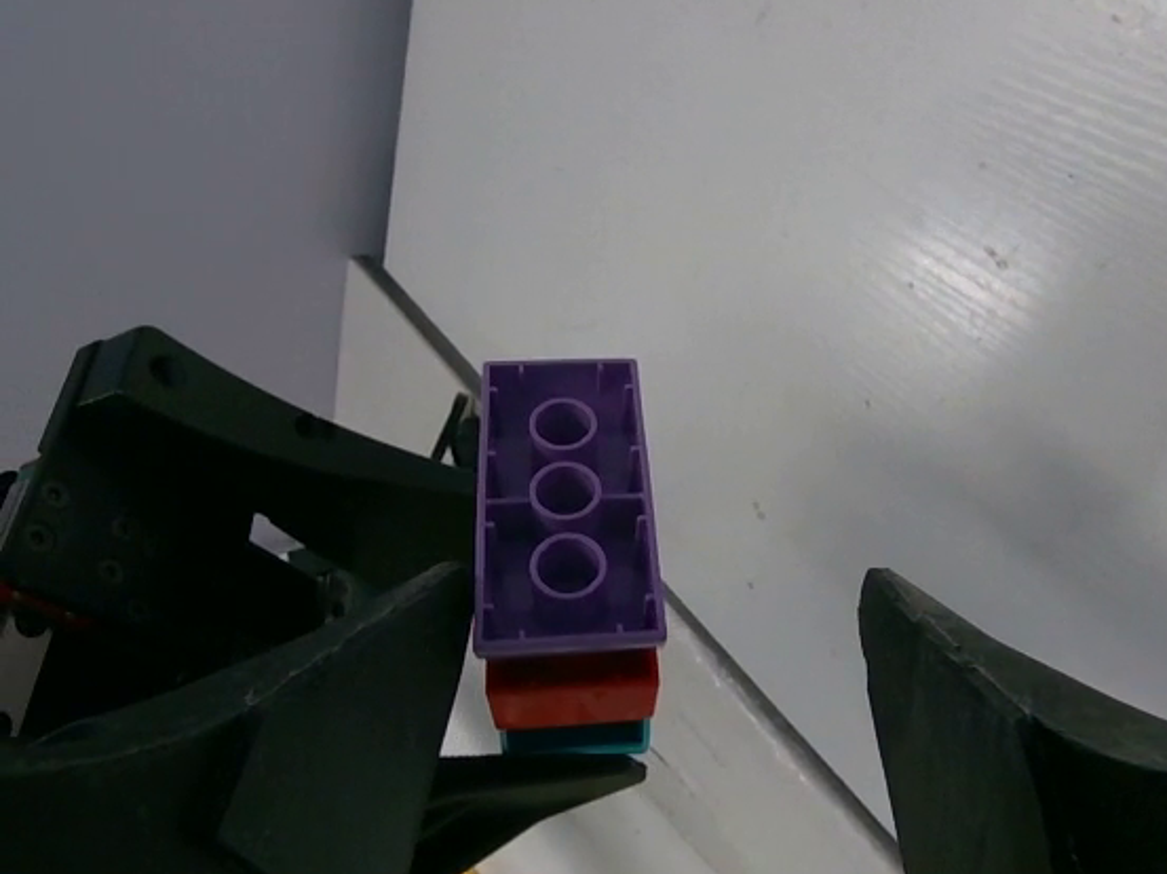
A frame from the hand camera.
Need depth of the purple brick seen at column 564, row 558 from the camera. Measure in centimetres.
From the lens, the purple brick seen at column 564, row 558 is about 14.9 centimetres away.
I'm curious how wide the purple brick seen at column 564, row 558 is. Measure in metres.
Measured across, the purple brick seen at column 564, row 558 comes to 0.031 metres.
